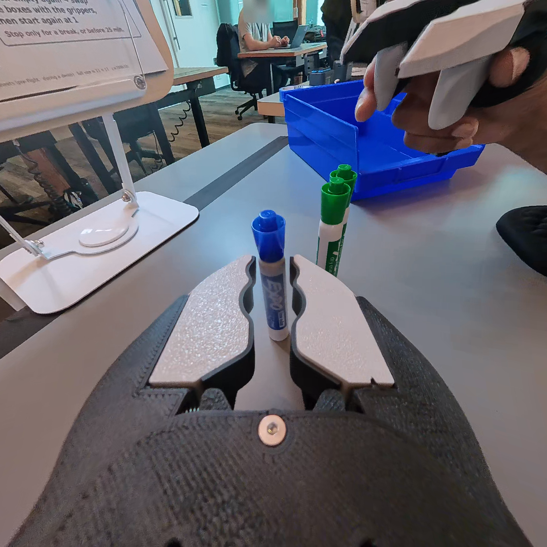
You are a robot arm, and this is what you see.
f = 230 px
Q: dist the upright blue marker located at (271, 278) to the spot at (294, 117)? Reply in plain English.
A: The direct distance between the upright blue marker located at (271, 278) and the spot at (294, 117) works out to 423 millimetres.
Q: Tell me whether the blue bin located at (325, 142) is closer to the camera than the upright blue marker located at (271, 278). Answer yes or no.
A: No
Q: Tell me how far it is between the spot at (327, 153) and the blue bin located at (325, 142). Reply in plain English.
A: Measured in 3D, the distance from the spot at (327, 153) to the blue bin located at (325, 142) is 16 millimetres.
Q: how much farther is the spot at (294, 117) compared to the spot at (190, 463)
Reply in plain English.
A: Along the optical axis, the spot at (294, 117) is offset behind the spot at (190, 463) by 394 millimetres.
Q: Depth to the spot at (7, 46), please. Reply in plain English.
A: From where the picture was taken, the spot at (7, 46) is about 179 millimetres away.
